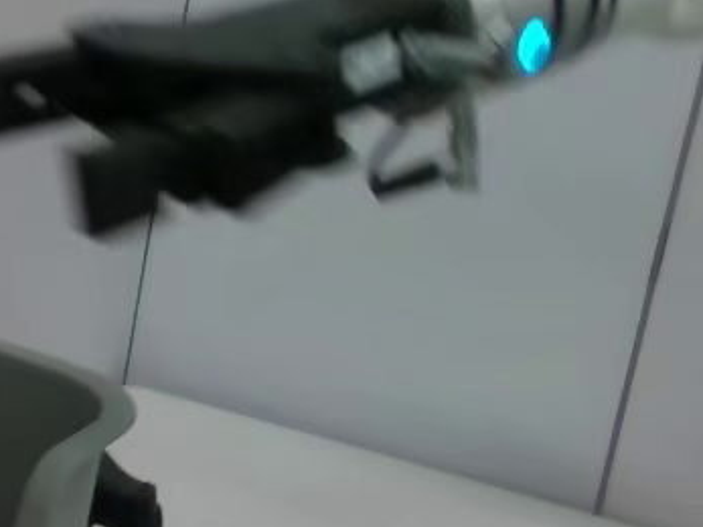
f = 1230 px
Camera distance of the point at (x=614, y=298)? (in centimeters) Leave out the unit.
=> 88.7
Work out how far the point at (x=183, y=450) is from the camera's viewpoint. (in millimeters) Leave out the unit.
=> 858
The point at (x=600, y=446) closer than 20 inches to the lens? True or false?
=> false
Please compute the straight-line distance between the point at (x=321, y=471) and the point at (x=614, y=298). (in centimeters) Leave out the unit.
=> 24.1
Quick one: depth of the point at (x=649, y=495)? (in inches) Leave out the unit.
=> 35.5
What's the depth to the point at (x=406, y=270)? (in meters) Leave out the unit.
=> 0.921
